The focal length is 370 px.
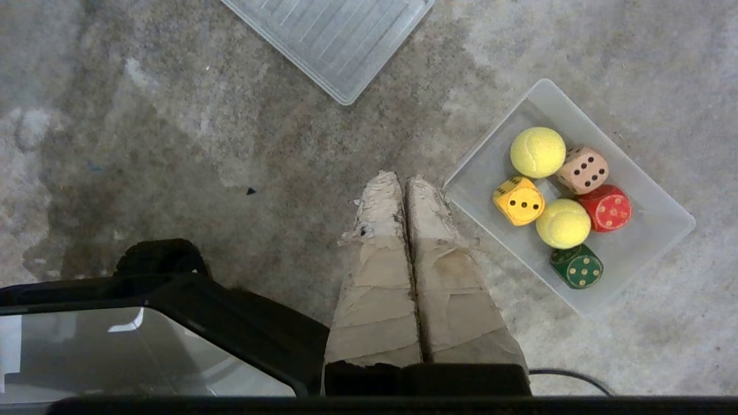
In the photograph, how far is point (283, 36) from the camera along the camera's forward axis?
493 mm

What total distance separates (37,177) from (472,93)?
2.140 feet

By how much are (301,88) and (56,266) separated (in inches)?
19.22

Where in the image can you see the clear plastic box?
(663, 231)

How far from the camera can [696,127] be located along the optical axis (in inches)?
19.12

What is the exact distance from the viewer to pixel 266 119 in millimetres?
518

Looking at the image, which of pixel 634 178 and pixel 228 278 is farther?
pixel 228 278

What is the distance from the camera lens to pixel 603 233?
506mm

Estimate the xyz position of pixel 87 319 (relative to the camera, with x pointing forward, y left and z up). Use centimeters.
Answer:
(32.6, 25.0, -9.8)

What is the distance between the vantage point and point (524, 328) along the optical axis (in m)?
0.56

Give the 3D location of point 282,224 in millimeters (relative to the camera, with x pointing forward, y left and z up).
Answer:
(548, 129, -22)

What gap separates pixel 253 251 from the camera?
0.56 meters

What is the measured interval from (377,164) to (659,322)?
0.48m

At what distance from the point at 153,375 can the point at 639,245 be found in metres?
0.59

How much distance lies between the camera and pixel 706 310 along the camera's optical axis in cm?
53.7

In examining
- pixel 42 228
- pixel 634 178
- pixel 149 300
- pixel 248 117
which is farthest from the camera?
pixel 42 228

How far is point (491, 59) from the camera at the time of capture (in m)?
0.48

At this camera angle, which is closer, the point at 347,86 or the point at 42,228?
the point at 347,86
